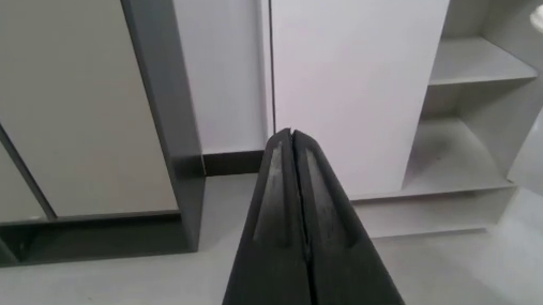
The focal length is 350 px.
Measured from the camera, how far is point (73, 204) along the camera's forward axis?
0.663 meters

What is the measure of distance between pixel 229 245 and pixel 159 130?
0.335m

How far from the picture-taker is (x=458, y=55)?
0.706 metres

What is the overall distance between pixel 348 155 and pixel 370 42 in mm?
215

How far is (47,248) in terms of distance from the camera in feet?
2.520

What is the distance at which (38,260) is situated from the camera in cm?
75.1

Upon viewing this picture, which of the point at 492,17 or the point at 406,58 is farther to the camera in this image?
the point at 492,17

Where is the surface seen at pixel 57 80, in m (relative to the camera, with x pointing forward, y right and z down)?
(0.520, -0.326, -0.109)

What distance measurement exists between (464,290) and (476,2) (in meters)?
0.620

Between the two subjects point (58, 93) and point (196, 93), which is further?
point (196, 93)

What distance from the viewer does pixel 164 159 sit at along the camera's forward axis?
0.629 meters

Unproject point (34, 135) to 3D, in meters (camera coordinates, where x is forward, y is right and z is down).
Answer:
(0.568, -0.396, -0.029)

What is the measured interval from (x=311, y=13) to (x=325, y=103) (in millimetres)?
151

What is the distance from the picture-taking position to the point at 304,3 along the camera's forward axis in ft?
1.628

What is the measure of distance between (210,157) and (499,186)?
2.248ft

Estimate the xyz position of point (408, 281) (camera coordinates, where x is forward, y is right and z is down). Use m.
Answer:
(0.724, 0.284, 0.270)

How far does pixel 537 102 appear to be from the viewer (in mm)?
657

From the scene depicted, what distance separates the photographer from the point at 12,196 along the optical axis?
63.2cm

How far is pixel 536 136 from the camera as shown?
66.7 centimetres

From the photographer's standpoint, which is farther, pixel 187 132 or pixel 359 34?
pixel 187 132

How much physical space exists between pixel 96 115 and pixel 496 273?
84.1 centimetres
